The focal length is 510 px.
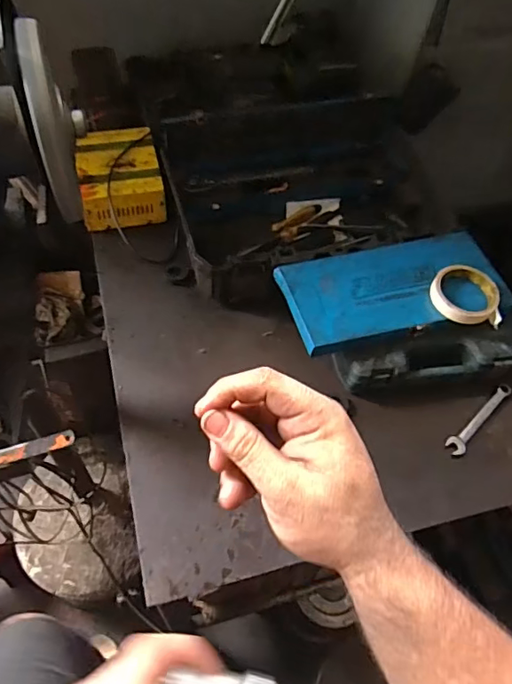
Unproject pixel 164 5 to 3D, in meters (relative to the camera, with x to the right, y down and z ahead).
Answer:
(-0.205, -0.751, 1.161)

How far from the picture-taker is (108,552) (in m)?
1.14

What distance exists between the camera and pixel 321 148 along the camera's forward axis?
0.94 metres

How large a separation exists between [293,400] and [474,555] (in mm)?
1149

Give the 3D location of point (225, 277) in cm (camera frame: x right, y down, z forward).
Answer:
(-4.7, -10.0, 79.9)

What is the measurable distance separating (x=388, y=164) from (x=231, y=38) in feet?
1.87

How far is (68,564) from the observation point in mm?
1151

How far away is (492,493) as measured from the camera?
2.207 ft

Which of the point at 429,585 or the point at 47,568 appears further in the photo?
the point at 47,568

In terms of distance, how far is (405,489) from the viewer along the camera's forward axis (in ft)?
2.18

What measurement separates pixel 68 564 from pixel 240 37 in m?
1.29

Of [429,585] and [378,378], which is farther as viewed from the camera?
[378,378]

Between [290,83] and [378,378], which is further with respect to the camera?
[290,83]

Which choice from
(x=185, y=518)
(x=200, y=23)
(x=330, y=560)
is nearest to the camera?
(x=330, y=560)

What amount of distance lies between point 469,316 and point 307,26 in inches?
27.94

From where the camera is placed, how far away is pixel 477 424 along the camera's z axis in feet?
2.42

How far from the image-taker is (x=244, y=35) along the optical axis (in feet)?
4.05

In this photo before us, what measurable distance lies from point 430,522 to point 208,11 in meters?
1.17

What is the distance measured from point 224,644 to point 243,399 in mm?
1225

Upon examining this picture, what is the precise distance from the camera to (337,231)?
900 millimetres

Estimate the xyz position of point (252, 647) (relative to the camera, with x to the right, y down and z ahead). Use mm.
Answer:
(-9, 756, 1261)

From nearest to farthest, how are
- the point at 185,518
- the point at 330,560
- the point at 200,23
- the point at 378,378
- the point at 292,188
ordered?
the point at 330,560 < the point at 185,518 < the point at 378,378 < the point at 292,188 < the point at 200,23

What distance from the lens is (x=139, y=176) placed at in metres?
0.87
